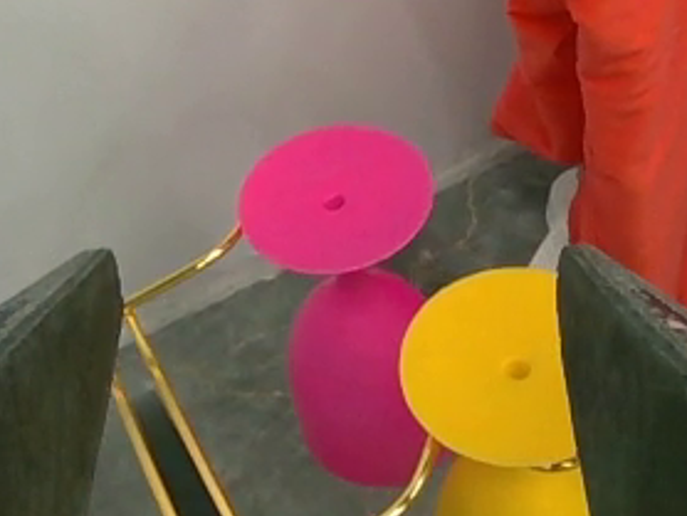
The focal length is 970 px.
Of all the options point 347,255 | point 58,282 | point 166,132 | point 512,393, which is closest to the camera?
point 58,282

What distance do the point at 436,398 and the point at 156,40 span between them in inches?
11.08

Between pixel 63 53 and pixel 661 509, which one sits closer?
pixel 661 509

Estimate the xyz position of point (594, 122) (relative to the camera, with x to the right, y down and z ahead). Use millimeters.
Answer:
(99, -54, 376)

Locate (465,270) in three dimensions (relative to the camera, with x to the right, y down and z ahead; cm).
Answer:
(8.4, 0.7, 66.8)

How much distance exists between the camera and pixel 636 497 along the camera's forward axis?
0.11m

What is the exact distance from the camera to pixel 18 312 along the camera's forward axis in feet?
0.38

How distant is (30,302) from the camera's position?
0.390 feet

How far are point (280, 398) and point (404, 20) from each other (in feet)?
0.82

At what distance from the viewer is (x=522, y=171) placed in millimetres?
716

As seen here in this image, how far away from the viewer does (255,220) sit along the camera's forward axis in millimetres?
367

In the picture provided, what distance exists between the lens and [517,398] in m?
0.31

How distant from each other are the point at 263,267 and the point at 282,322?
0.138 feet

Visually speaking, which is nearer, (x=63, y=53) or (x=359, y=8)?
(x=63, y=53)

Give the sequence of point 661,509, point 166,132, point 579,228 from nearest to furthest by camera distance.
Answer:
1. point 661,509
2. point 579,228
3. point 166,132

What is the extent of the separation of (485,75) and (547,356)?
36.8cm

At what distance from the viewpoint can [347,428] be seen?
17.13 inches

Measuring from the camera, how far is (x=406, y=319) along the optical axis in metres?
0.42

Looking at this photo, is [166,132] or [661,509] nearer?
[661,509]

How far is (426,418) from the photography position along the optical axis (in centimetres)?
30.9

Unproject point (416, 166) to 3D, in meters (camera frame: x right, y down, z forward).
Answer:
(0.028, -0.036, 0.373)

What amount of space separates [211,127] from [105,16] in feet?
0.35

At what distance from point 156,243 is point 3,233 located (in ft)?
0.32
